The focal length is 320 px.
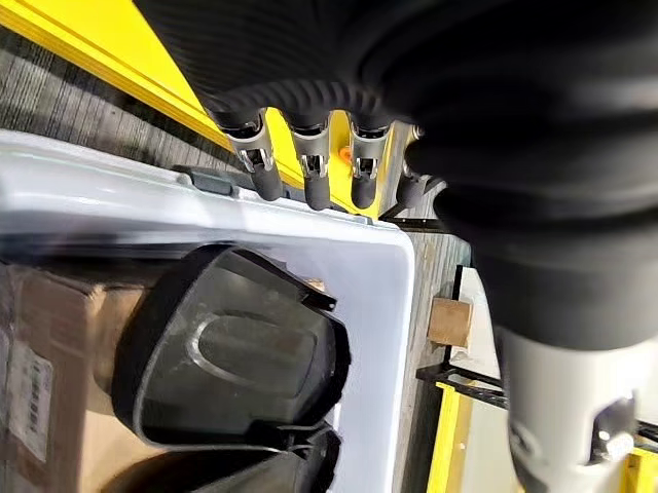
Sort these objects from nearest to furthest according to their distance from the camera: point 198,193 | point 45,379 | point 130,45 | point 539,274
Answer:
1. point 539,274
2. point 198,193
3. point 45,379
4. point 130,45

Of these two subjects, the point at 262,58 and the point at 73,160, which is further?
the point at 73,160

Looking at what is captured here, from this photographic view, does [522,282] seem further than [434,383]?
No

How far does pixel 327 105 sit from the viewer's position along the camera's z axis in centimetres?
8.1

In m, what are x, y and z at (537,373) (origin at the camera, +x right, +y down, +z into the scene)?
(0.042, 0.022, 0.068)

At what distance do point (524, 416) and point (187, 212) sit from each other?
0.467 ft

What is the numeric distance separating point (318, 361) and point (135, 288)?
9.03 inches

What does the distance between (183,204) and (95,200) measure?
3.3 centimetres

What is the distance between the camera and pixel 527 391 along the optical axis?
7.2 centimetres

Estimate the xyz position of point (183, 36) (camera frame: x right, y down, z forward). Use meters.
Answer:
(-0.032, -0.048, 0.067)

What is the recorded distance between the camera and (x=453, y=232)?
0.071m

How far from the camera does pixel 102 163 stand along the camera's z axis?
12.1 cm

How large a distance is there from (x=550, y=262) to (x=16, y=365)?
0.318 m

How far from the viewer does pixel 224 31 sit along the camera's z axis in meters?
0.064

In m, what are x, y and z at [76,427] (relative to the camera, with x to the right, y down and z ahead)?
(-0.148, 0.091, 0.184)

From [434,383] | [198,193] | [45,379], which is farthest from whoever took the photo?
[434,383]

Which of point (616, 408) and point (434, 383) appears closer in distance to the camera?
point (616, 408)

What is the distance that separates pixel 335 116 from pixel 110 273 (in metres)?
0.489

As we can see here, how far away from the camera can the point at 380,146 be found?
14.0 cm

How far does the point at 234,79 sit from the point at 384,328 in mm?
352

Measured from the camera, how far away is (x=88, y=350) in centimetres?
17.9

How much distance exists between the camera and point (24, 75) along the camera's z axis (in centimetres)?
37.1

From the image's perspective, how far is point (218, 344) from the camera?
0.246 metres
